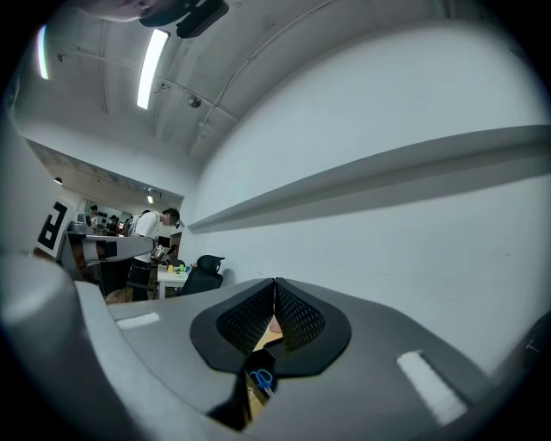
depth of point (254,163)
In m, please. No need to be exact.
Close to 0.94 m.

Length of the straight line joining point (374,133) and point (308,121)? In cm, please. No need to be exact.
It's about 40 cm.

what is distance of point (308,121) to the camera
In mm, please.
It's about 651 mm away.

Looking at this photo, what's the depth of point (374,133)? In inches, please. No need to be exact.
About 15 in.

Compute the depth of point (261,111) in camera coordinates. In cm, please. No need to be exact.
Somewhere near 121 cm.

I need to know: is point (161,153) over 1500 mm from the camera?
yes

